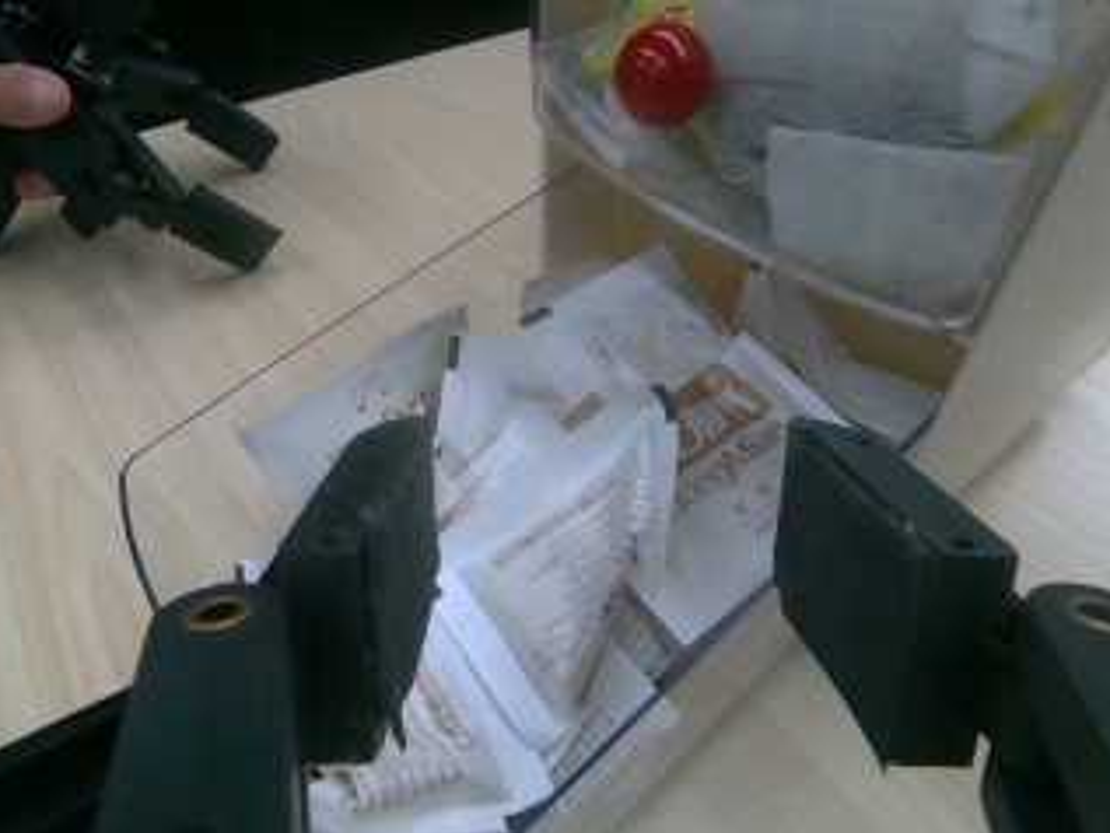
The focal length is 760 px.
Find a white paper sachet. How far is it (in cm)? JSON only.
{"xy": [386, 390], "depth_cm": 20.6}
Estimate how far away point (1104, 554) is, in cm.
22.5
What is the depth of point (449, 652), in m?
0.157
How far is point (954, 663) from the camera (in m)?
0.072
